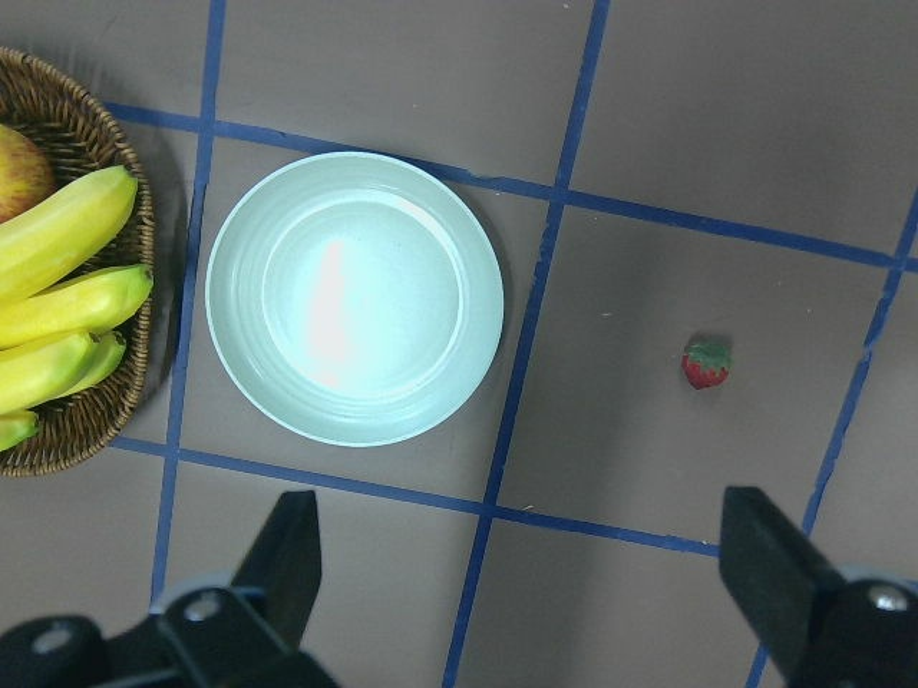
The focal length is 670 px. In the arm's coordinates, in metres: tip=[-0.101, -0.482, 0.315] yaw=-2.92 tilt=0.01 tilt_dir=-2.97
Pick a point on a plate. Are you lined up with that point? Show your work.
Plate: at (355, 293)
Spot straight below the gripper: (492, 309)
Error right in the picture ≈ -0.094 m
Error up in the picture ≈ 0.011 m
Picture right, in the arm's axes = (cos(yaw), sin(yaw)) = (cos(-2.92), sin(-2.92)) = (-0.976, -0.220)
Picture up, in the arm's axes = (-sin(yaw), cos(yaw)) = (0.220, -0.976)
Move = error right * picture right + error up * picture up = -0.094 * (-0.976, -0.220) + 0.011 * (0.220, -0.976) = (0.094, 0.010) m
Target = tip + move = (-0.101, -0.482) + (0.094, 0.010) = (-0.007, -0.472) m
Length of the move = sqrt(0.094^2 + 0.010^2) = 0.095 m
Lined up (within 0.02 m)? 0.095 >= 0.02, so no
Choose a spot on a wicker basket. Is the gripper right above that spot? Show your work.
Wicker basket: at (46, 106)
Spot straight below the gripper: (492, 309)
Error right in the picture ≈ -0.283 m
Error up in the picture ≈ 0.135 m
Picture right, in the arm's axes = (cos(yaw), sin(yaw)) = (cos(-2.92), sin(-2.92)) = (-0.976, -0.220)
Picture up, in the arm's axes = (-sin(yaw), cos(yaw)) = (0.220, -0.976)
Move = error right * picture right + error up * picture up = -0.283 * (-0.976, -0.220) + 0.135 * (0.220, -0.976) = (0.306, -0.070) m
Target = tip + move = (-0.101, -0.482) + (0.306, -0.070) = (0.205, -0.552) m
Length of the move = sqrt(0.306^2 + (-0.070)^2) = 0.314 m
Lined up (within 0.02 m)? 0.314 >= 0.02, so no
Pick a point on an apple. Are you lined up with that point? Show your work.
Apple: at (26, 178)
Spot straight below the gripper: (492, 309)
Error right in the picture ≈ -0.276 m
Error up in the picture ≈ 0.089 m
Picture right, in the arm's axes = (cos(yaw), sin(yaw)) = (cos(-2.92), sin(-2.92)) = (-0.976, -0.220)
Picture up, in the arm's axes = (-sin(yaw), cos(yaw)) = (0.220, -0.976)
Move = error right * picture right + error up * picture up = -0.276 * (-0.976, -0.220) + 0.089 * (0.220, -0.976) = (0.289, -0.026) m
Target = tip + move = (-0.101, -0.482) + (0.289, -0.026) = (0.188, -0.508) m
Length of the move = sqrt(0.289^2 + (-0.026)^2) = 0.290 m
Lined up (within 0.02 m)? 0.290 >= 0.02, so no
